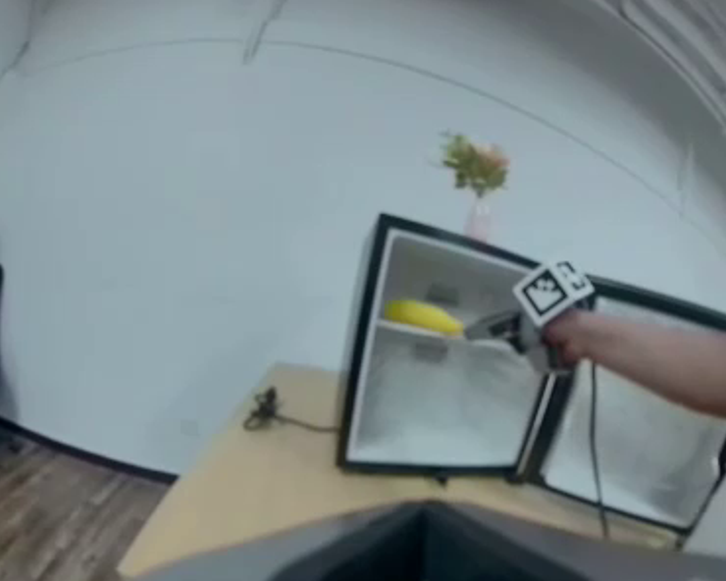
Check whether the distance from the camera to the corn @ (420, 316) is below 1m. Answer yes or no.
yes
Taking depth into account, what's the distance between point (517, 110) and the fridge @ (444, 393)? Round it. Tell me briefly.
~1.4m
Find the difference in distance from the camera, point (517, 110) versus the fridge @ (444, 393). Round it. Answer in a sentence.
That's about 0.6m.
